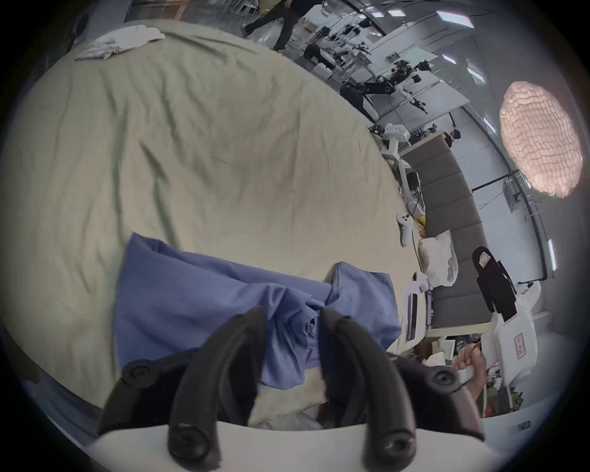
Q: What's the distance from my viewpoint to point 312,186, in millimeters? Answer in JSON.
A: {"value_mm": 325}
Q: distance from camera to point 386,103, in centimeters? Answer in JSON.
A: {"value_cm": 257.8}
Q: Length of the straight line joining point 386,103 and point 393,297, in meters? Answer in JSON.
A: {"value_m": 4.020}
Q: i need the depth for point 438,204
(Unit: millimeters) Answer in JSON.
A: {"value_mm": 745}
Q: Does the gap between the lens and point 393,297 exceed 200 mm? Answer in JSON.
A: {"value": true}
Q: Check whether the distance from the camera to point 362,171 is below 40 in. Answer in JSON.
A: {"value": true}
